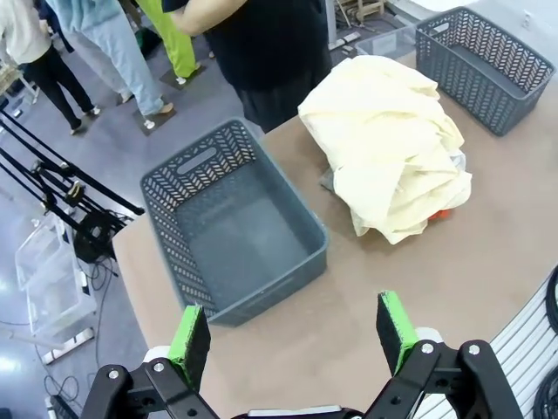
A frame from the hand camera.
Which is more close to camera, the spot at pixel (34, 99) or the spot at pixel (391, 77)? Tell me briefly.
the spot at pixel (391, 77)
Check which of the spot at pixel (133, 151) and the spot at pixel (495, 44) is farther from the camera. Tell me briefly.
That's the spot at pixel (133, 151).
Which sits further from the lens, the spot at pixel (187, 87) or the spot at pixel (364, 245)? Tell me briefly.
The spot at pixel (187, 87) is more distant.
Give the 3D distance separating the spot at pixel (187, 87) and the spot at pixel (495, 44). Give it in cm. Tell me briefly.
Best guess: 214 centimetres.
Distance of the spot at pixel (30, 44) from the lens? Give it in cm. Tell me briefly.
The camera is 159 centimetres from the spot at pixel (30, 44).
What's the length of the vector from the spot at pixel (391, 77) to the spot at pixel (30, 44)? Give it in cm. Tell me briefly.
Straight line: 254 centimetres.
